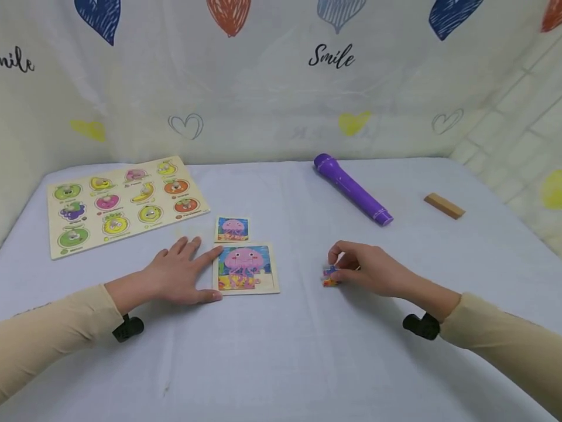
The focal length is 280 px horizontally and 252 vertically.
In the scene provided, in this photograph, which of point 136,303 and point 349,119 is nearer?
point 136,303

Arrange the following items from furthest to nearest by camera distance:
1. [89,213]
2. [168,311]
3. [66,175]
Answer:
[66,175] > [89,213] > [168,311]

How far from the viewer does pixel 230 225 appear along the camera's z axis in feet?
1.746

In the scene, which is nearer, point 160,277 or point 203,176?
point 160,277

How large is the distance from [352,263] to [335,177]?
0.836 feet

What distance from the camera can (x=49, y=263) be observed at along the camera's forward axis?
1.411 feet

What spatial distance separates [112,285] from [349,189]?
0.493 meters

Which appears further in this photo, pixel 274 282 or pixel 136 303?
pixel 274 282

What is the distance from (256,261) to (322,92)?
0.421m

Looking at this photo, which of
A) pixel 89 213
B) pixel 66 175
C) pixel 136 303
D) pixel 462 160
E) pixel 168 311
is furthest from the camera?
pixel 462 160

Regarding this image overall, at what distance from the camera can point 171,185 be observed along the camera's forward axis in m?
0.588

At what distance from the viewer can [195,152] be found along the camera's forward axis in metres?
0.662

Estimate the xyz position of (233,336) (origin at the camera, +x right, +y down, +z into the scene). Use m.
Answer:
(-0.068, 0.199, 0.389)

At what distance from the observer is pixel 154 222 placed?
51.4 cm

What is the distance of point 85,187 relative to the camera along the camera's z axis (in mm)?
555

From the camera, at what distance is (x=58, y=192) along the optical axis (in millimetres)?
537

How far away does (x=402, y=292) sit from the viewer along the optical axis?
1.245 ft

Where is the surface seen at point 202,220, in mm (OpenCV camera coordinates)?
(-158, 22, 540)

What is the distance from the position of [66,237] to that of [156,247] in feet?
0.568

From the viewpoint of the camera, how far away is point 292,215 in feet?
1.895

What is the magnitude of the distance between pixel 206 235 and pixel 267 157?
0.300 m

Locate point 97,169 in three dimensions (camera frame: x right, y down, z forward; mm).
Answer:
(-433, -109, 602)

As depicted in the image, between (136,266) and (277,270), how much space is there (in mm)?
240
